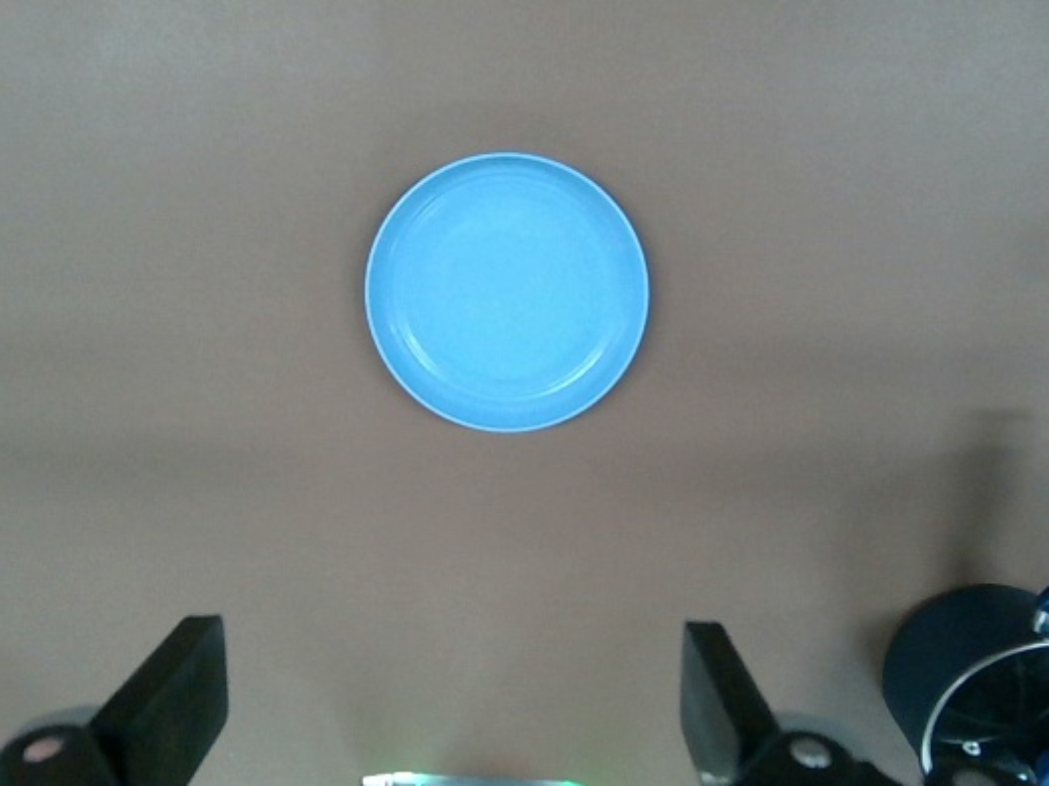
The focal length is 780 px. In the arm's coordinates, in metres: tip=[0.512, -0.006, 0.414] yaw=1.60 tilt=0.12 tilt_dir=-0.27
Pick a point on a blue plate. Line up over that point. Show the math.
Blue plate: pixel (508, 289)
Spot straight below the gripper: (511, 308)
Offset right in the picture: about -0.002 m
Offset up in the picture: about 0.014 m
Picture right, in the arm's axes = (cos(yaw), sin(yaw)) = (cos(1.60), sin(1.60)) = (-0.029, 1.000)
Picture up, in the arm's axes = (-sin(yaw), cos(yaw)) = (-1.000, -0.029)
Move = offset right * picture right + offset up * picture up = -0.002 * (-0.029, 1.000) + 0.014 * (-1.000, -0.029) = (-0.014, -0.002) m
New position = tip + move = (0.512, -0.006) + (-0.014, -0.002) = (0.498, -0.008) m
Distance to move = sqrt((-0.014)^2 + (-0.002)^2) = 0.014 m
Lined up already (within 0.02 m)? 0.014 < 0.02, so yes
